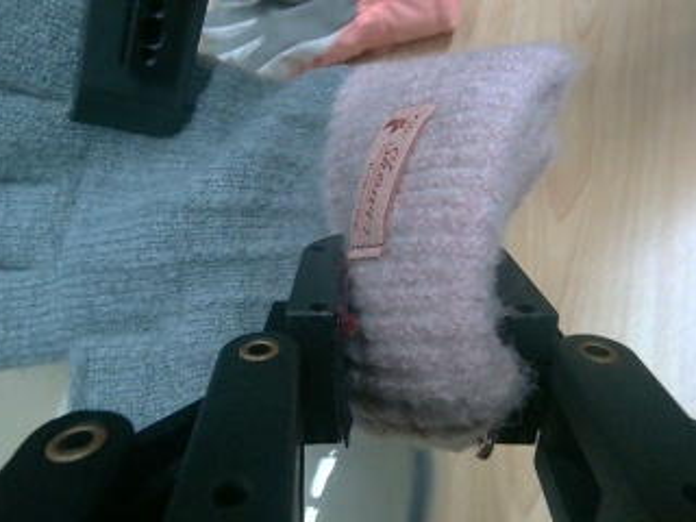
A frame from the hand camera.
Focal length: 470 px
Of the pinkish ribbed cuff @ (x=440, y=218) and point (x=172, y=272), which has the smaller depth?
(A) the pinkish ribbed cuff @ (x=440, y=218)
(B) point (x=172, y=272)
A
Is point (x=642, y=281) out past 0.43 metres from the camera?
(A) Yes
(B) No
B
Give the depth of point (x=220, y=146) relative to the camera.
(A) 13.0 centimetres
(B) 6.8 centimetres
A
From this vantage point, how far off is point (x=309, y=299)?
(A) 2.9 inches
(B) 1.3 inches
A
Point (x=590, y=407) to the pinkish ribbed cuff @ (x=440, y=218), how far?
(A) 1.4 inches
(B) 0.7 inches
A
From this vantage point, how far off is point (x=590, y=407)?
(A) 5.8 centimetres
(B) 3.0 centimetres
A
